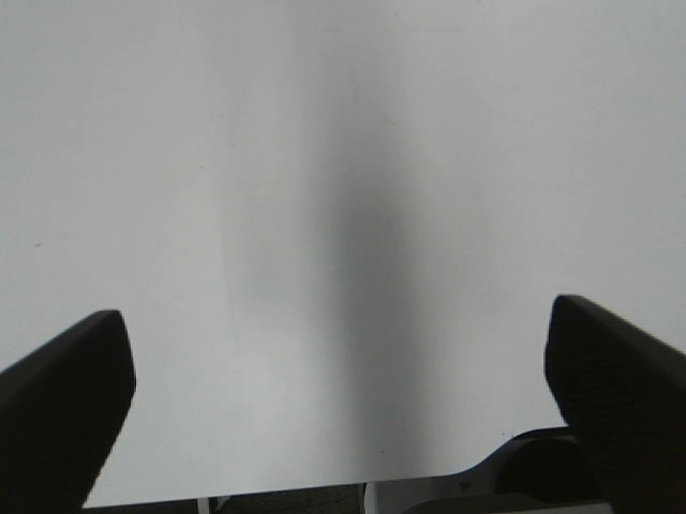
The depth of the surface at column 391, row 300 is 34.0 cm.
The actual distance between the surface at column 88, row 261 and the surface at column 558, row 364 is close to 29.4 cm.
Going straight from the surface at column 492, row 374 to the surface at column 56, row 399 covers 29.8 cm.
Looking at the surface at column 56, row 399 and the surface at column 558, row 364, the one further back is the surface at column 558, row 364.
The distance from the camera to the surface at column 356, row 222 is 33.9 cm.
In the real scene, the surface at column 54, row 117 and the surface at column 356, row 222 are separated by 19.6 cm, point to point.
